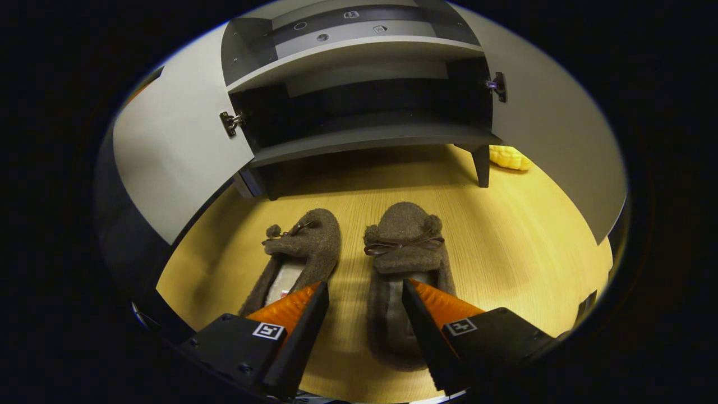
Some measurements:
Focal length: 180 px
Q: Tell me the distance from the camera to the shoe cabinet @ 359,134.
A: Roughly 273 millimeters.
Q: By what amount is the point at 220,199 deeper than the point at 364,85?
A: Roughly 90 millimeters.
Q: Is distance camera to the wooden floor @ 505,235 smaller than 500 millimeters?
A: Yes.
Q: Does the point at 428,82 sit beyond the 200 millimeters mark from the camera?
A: Yes.
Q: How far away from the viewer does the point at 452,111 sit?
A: Roughly 341 millimeters.
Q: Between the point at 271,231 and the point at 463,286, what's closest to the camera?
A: The point at 463,286.
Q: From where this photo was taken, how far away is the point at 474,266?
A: Roughly 183 millimeters.
